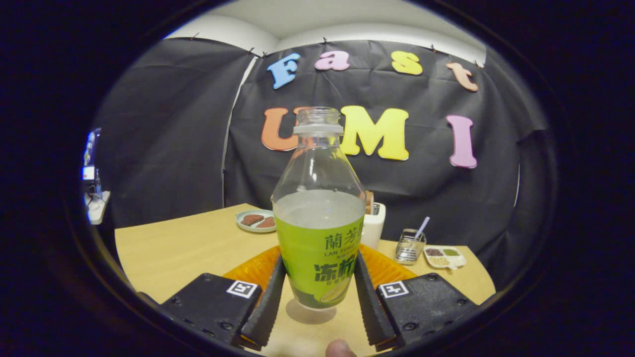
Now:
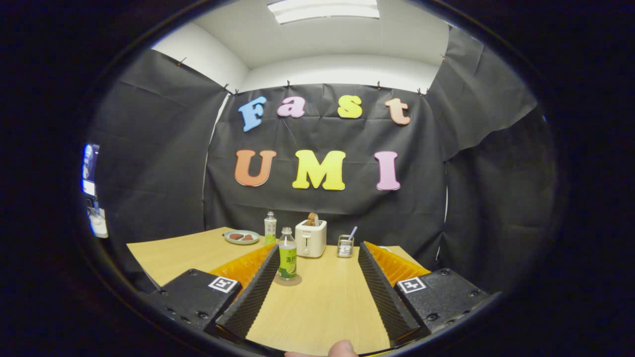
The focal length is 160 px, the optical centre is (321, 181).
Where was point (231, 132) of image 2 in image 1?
[259, 92]
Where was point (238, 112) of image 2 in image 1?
[267, 71]
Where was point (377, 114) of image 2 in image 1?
[441, 75]
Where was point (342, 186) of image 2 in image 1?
[405, 155]
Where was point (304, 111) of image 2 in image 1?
[349, 63]
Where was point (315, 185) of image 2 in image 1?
[368, 151]
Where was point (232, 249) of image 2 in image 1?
[243, 239]
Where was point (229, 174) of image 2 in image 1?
[255, 138]
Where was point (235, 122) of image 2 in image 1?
[263, 81]
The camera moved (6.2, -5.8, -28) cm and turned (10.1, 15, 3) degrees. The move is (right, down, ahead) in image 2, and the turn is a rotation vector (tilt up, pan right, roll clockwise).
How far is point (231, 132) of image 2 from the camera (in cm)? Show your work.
Match in image 1: (259, 92)
Lens distortion: too large to triangulate
Estimated depth: about 112.1 cm
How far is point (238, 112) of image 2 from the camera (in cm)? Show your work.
Match in image 1: (267, 71)
Lens distortion: too large to triangulate
Estimated depth: about 115.3 cm
